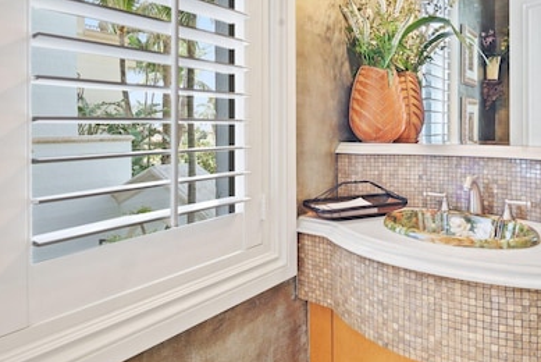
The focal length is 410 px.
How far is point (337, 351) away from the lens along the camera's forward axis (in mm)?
1394

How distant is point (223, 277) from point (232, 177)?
11.1 inches

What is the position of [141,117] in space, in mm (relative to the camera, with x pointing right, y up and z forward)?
(-275, 142, 931)

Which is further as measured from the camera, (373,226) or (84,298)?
(373,226)

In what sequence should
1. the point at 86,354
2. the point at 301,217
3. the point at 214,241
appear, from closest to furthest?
the point at 86,354 → the point at 214,241 → the point at 301,217

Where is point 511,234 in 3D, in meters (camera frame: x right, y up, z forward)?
(0.69, -0.15, 1.10)

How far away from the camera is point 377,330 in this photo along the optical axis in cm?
109

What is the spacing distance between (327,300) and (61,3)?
1063 millimetres

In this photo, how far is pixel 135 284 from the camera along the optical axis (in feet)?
3.28

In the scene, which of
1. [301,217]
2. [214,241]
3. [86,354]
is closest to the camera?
[86,354]

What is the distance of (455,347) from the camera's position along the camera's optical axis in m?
0.93

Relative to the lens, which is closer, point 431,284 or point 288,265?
point 431,284

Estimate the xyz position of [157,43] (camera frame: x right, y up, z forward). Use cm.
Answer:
(-27, 34, 102)

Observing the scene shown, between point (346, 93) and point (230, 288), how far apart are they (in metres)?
0.86

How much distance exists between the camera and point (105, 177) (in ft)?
3.19

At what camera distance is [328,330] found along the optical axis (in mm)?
1417

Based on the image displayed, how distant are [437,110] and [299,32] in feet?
2.02

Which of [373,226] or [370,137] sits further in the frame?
[370,137]

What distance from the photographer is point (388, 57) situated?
4.82 feet

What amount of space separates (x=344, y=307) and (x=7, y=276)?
0.83m

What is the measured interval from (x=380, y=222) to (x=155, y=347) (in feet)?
2.33

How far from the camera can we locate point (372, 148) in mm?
1475

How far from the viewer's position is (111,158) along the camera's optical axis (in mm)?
884
